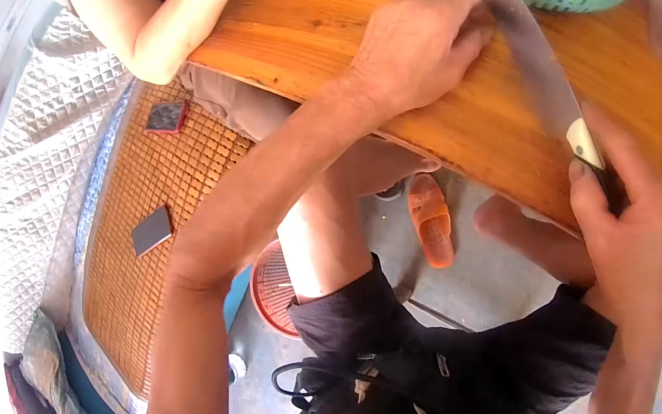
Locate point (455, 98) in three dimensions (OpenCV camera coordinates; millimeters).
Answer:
(98, -89, 234)

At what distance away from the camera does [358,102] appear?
0.709ft

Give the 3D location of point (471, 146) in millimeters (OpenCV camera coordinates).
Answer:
(107, -48, 226)

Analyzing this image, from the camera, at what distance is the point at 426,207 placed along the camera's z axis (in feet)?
2.716

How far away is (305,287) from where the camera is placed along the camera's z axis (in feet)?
1.329

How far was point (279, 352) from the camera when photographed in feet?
3.305

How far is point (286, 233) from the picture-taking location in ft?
1.267

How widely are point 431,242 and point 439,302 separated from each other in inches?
6.96

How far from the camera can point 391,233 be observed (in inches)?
35.92

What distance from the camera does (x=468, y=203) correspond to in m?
0.808

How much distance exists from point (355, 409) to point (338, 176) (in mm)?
310

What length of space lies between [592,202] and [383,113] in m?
0.155

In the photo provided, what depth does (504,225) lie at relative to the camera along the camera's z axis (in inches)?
20.82

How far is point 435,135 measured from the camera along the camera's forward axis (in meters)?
0.238

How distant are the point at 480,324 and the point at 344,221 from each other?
0.644 m

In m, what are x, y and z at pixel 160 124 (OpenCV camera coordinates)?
(-0.682, -0.323, 1.099)
